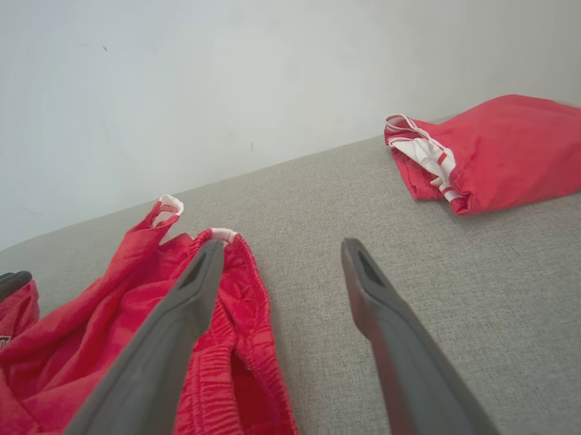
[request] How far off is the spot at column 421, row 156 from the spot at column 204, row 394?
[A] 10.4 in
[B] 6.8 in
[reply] A
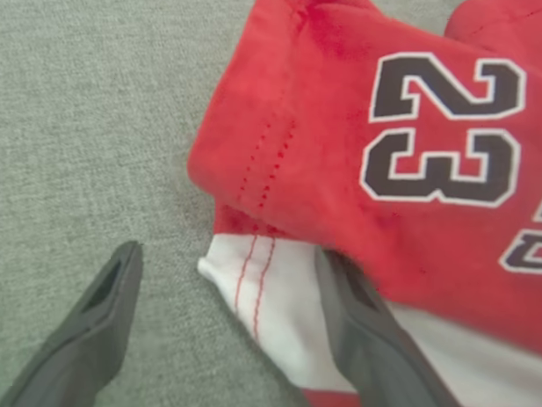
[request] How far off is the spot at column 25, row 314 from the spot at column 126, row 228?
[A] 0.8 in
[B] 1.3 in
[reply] B
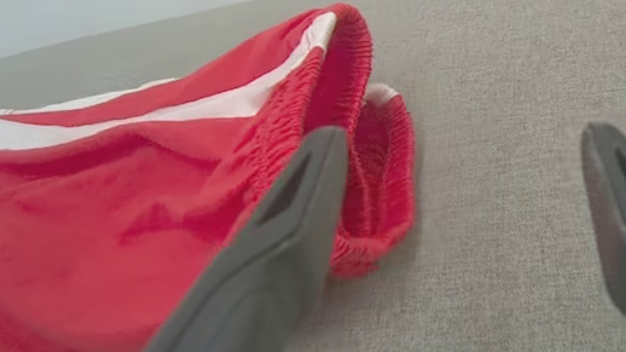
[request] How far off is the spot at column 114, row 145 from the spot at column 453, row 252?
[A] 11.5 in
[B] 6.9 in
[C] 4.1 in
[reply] B
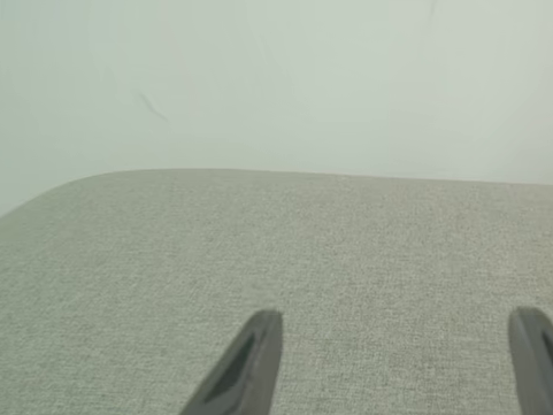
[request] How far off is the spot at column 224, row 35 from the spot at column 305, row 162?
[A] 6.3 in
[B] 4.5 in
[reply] A
